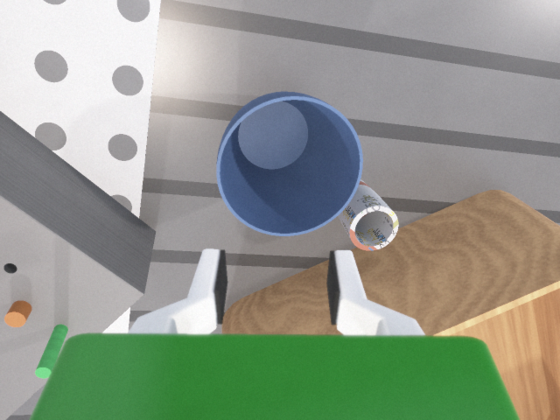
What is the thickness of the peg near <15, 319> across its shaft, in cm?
1.0 cm
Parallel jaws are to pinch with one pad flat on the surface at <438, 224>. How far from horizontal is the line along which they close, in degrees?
0°
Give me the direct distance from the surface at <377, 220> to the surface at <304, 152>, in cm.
6.9 cm
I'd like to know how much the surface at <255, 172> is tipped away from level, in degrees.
70°
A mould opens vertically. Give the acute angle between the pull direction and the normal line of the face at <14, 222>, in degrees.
0°
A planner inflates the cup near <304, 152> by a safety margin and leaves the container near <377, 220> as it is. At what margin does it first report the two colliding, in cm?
1.9 cm
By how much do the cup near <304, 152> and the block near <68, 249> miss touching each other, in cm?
6.8 cm
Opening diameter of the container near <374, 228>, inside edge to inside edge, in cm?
2.5 cm
